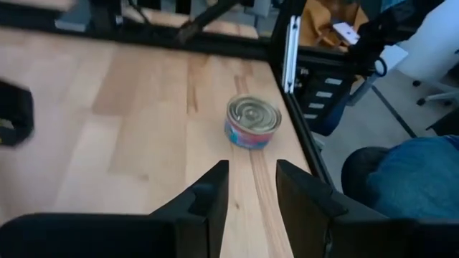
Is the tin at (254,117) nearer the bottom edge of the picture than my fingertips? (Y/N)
N.
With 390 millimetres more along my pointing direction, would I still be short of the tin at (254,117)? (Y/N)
N
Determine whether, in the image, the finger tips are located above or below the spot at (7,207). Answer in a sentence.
In the image, the finger tips are above the spot at (7,207).
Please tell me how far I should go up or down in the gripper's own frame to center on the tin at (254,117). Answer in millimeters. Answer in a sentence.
The gripper should go 43 millimetres down.
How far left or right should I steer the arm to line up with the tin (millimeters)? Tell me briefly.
Maybe 22 millimetres to the right.
